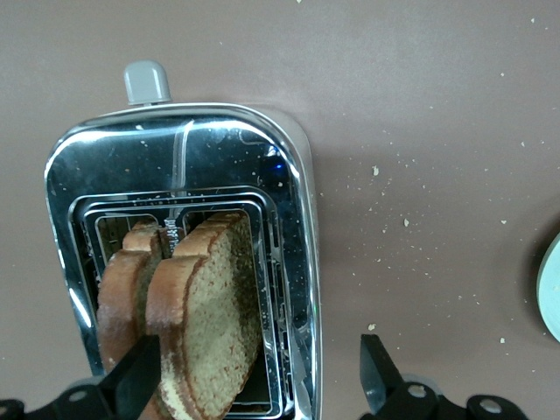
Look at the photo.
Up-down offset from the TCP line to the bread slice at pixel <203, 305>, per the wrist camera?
16 mm up in the wrist view.
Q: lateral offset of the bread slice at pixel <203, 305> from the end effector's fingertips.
29 mm to the left, roughly.
